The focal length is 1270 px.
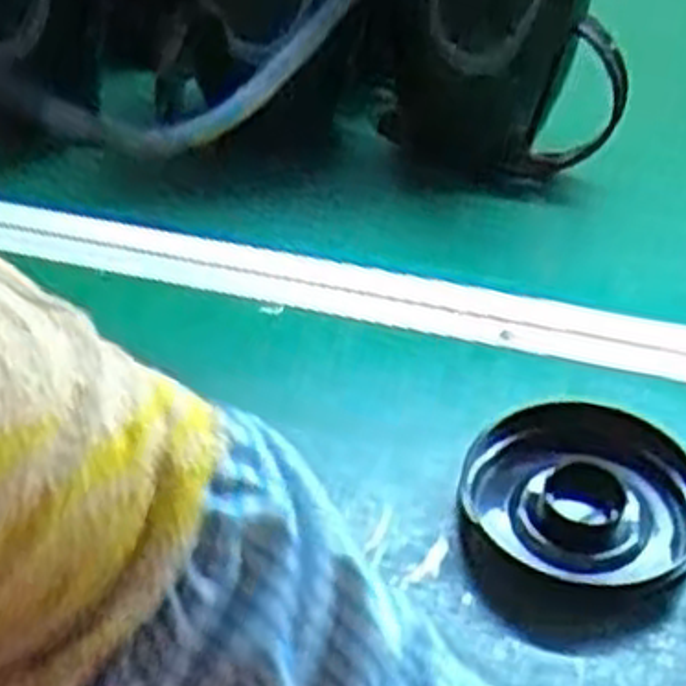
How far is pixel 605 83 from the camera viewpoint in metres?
0.84

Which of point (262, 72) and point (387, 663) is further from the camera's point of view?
point (262, 72)

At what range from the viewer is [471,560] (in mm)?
607

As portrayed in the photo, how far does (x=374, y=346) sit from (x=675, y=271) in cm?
24.9

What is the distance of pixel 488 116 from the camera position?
2.931 ft

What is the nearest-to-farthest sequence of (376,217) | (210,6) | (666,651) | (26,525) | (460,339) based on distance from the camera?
(26,525), (666,651), (460,339), (210,6), (376,217)

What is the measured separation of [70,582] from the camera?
31.3cm

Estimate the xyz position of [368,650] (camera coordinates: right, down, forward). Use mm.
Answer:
(7, 86, 350)

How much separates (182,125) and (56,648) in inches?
25.54

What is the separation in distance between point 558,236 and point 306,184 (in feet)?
0.64

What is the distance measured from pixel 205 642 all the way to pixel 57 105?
2.084 ft

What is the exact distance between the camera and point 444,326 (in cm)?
76.5

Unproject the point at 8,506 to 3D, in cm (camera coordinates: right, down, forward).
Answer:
(-7.8, 3.8, 29.7)

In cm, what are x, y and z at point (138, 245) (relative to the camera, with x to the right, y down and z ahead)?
(-12.4, -5.9, 78.8)

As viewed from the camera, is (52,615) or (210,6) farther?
(210,6)

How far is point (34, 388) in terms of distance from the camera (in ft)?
1.01

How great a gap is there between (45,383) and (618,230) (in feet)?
1.99

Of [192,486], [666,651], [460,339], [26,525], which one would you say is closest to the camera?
[26,525]

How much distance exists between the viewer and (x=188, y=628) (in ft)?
1.09

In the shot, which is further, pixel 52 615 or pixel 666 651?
pixel 666 651

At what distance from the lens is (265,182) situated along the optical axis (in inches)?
37.50

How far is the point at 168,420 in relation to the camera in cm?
34.9

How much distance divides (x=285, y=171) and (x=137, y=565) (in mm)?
650
